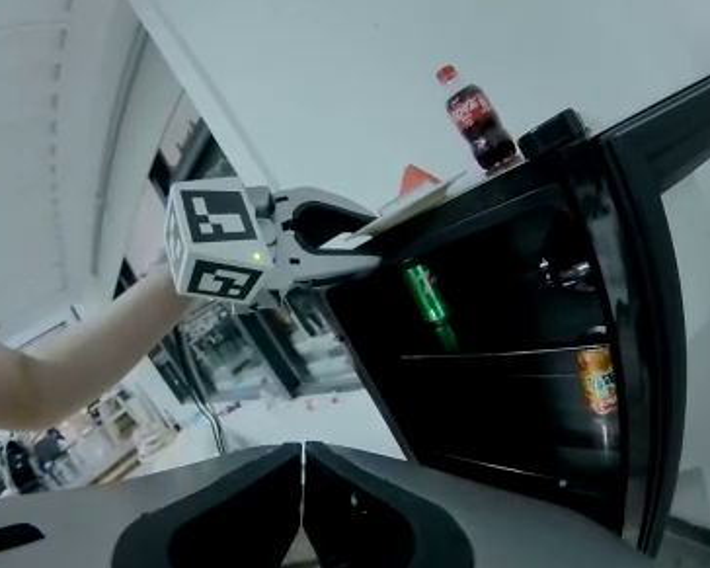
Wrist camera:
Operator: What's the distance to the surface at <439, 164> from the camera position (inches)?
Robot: 20.7 inches.
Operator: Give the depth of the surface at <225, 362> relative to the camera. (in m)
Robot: 2.196 metres.
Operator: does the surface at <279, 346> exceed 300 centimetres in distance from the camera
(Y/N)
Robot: N.
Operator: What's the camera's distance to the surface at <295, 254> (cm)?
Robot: 25.5 centimetres.
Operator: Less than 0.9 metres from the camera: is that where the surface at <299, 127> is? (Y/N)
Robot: Y.
